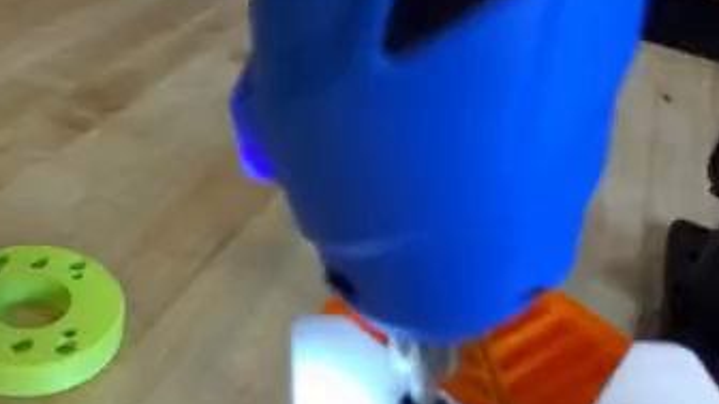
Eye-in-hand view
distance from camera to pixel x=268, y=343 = 39.3 cm
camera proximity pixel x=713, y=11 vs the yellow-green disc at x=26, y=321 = the yellow-green disc at x=26, y=321
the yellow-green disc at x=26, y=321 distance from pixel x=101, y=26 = 37.1 cm
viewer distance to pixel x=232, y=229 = 46.5 cm
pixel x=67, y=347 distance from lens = 33.4 cm
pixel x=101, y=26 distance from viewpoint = 65.7 cm
